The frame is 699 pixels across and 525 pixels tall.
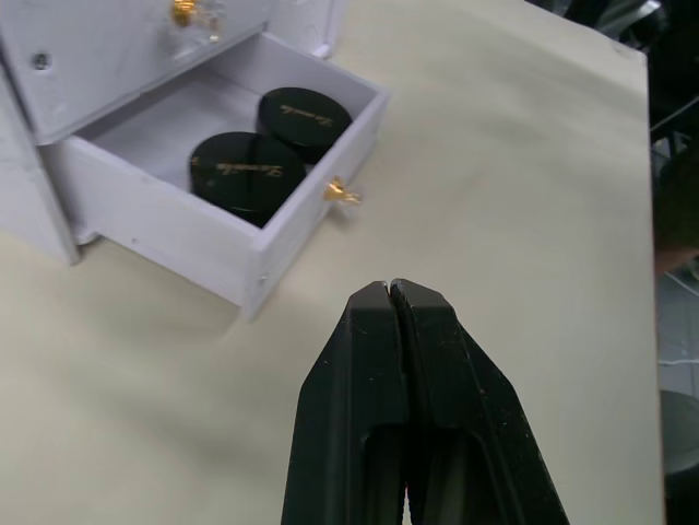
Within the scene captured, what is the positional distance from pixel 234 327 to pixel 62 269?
0.087 meters

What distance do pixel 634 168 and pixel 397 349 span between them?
0.430 metres

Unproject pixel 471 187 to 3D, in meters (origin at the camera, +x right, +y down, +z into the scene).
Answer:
(0.090, -0.054, 0.318)

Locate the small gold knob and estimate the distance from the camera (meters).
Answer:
(341, 193), 0.222 meters

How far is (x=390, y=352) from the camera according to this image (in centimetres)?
6.6

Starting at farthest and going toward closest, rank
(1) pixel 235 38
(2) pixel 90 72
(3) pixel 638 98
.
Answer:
(3) pixel 638 98 → (1) pixel 235 38 → (2) pixel 90 72

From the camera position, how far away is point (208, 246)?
17.6cm

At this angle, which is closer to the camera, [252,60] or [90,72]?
[90,72]

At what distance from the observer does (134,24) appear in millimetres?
162

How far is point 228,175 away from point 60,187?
6.9 cm

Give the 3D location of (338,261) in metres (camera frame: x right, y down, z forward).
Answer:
(-0.007, 0.001, 0.245)

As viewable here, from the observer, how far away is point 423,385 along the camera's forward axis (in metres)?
0.062

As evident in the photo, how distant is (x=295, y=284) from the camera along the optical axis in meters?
0.228

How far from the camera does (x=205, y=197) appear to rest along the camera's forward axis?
7.48 inches

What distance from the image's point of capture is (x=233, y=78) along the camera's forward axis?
0.277m

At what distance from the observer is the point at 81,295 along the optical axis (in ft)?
0.653

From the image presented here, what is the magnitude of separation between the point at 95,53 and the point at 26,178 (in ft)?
0.174

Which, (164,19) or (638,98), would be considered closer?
(164,19)
